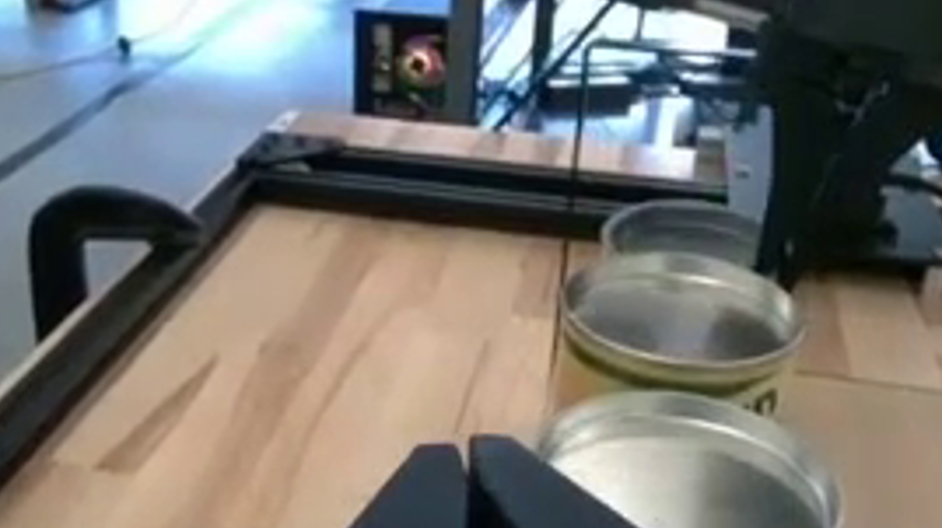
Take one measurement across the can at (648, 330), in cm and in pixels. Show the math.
Actual size ≈ 6.5 cm
Endpoints: (562, 329), (800, 333)
Apparent size = √((800 − 562)² + (333 − 329)²) = 238 px
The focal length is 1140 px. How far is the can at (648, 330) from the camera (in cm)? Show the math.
Depth = focal length × actual size / apparent size = 1140 × 6.5 / 238 = 31.1 cm
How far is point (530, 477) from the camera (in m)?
0.10
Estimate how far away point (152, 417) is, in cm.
52.8
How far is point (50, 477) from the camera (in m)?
0.49
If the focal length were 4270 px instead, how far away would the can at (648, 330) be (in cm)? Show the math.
Depth = focal length × actual size / apparent size = 4270 × 6.5 / 238 = 116.6 cm
